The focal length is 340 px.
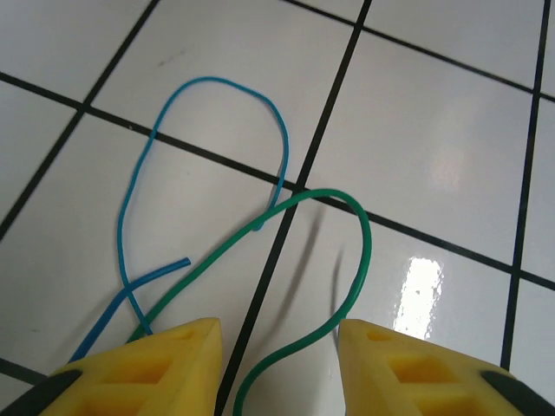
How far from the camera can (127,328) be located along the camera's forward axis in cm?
12.3

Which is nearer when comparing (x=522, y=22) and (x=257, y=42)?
(x=257, y=42)

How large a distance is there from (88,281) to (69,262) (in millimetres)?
10

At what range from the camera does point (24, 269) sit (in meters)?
0.125

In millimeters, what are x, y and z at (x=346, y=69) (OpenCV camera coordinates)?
(35, -70, 170)

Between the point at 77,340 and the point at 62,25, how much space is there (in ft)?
0.465

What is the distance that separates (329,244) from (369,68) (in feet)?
0.310

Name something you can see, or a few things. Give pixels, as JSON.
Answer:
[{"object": "blue cable", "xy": [155, 128]}, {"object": "green cable", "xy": [364, 251]}]

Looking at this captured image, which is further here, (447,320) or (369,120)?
(369,120)

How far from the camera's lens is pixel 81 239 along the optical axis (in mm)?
131

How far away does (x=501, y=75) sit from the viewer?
0.180 meters

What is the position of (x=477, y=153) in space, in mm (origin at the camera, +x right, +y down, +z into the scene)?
(96, -27, 163)

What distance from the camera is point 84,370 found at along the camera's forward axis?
0.065 meters

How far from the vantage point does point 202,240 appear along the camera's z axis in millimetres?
136

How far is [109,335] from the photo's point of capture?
0.399 feet

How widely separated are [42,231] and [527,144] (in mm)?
221

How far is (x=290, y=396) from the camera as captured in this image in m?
0.122

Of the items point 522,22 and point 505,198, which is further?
point 522,22
